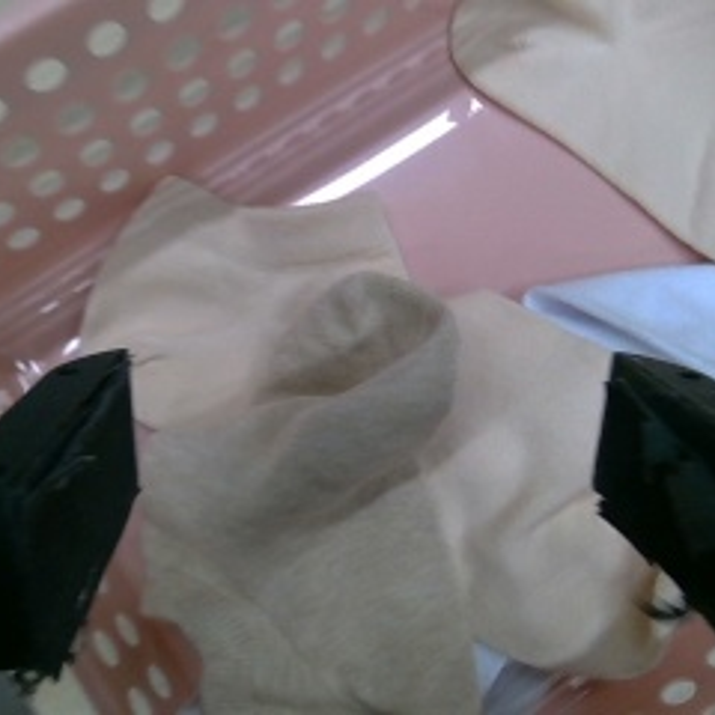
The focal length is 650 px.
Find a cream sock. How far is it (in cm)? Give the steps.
Pixel: (302, 576)
Opposite edges: (147, 509), (427, 493)
Size in the image = √((427 − 147)² + (509 − 493)²) = 280 px
Real size ≈ 7.1 cm
Distance from the camera = focal length × real size / size in the image = 650 × 7.1 / 280 = 16.5 cm
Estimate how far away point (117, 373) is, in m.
0.093
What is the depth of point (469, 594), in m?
0.167
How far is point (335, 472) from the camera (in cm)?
14.6
